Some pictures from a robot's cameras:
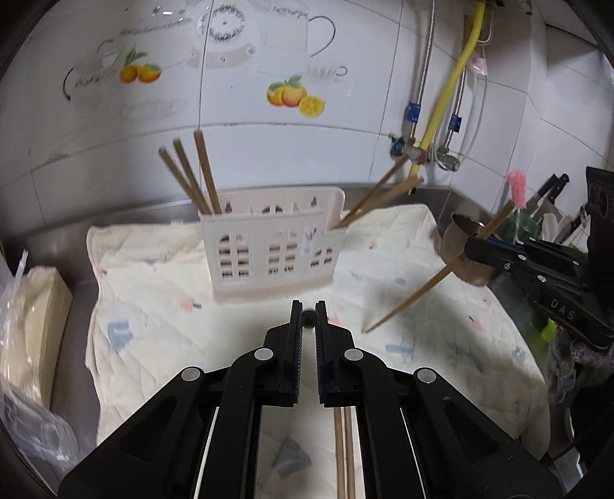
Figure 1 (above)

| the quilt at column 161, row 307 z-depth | 283 millimetres. |
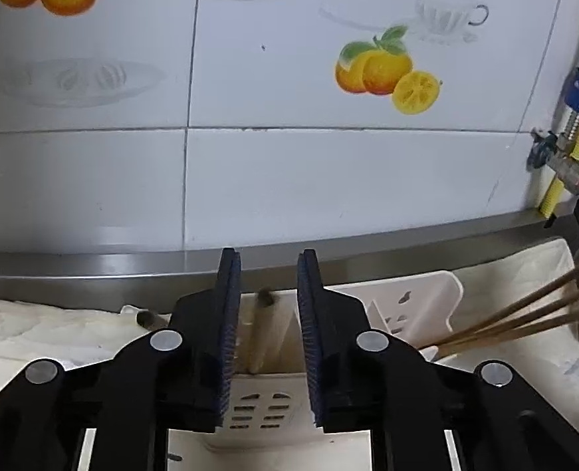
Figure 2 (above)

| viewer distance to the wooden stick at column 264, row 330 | 287 millimetres. |
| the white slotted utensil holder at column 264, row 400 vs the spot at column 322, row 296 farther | The white slotted utensil holder at column 264, row 400. |
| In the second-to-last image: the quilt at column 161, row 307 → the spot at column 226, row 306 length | 98 millimetres. |
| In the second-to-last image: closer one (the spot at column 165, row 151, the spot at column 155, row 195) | The spot at column 165, row 151. |
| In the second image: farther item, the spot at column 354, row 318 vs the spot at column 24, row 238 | The spot at column 24, row 238. |
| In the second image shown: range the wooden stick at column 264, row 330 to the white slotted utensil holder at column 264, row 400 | 56 millimetres. |
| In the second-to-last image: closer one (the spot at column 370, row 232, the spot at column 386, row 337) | The spot at column 386, row 337. |
